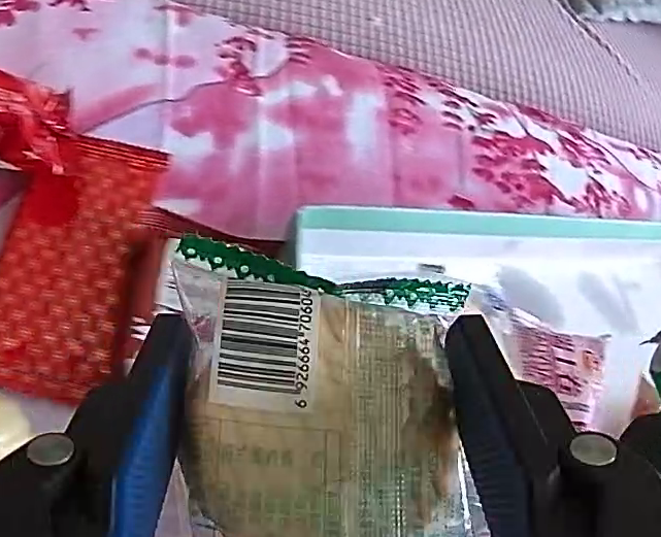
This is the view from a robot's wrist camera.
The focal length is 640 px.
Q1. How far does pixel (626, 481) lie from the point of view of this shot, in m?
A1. Approximately 0.073m.

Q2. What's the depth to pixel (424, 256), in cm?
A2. Approximately 27.9cm.

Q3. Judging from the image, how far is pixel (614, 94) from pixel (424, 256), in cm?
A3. Approximately 26.7cm.

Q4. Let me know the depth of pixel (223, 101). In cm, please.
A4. Approximately 29.7cm.

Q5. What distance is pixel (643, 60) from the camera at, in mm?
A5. Approximately 470mm.

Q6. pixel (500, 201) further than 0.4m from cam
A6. No.

